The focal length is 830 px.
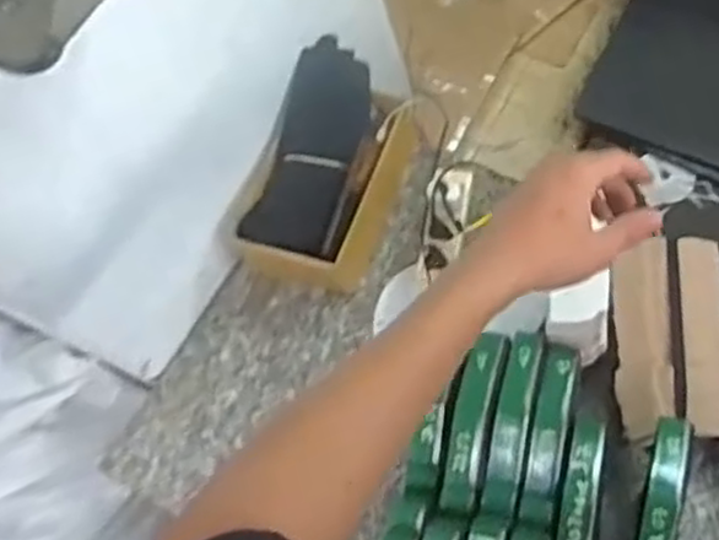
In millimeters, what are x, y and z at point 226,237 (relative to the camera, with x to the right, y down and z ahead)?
(-167, -50, 1180)

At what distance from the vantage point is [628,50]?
229.1cm

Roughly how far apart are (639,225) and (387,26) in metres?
0.82

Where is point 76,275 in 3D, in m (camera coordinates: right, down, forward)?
(-0.286, -0.003, 0.978)

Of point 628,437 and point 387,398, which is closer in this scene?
point 387,398

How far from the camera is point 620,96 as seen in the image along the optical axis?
2340 mm

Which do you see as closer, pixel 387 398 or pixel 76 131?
pixel 387 398

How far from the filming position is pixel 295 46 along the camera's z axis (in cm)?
111.9

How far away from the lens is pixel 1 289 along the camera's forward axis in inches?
35.90

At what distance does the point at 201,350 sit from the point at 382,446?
2.416 ft

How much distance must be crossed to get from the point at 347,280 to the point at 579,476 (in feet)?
1.39

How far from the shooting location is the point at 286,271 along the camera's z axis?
117.7cm

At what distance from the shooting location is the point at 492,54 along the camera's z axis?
2113 mm

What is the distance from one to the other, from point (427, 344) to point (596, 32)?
182.4 centimetres

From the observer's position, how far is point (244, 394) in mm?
1166

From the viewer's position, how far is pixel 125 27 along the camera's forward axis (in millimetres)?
867

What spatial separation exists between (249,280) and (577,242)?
2.433 ft

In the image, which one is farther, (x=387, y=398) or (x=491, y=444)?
(x=491, y=444)

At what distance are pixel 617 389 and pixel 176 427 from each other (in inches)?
21.95

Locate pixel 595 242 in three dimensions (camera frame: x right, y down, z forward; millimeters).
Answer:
(158, -17, 545)

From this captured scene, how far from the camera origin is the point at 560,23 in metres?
2.12
